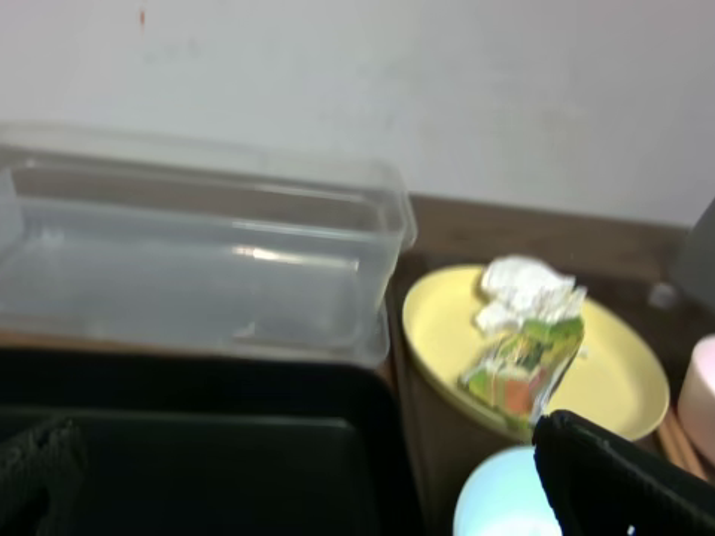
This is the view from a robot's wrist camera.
Would a gripper entering from the right border of the photo reach the yellow plate at <615, 387> sooner than one entering from the left border?
=> yes
Pushing the yellow plate at <615, 387> from its left side in the image, would it travel toward the middle or the edge of the photo?
=> the edge
Of the right or left border of the picture, which does the light blue bowl at <502, 506> sit nearer to?
=> right
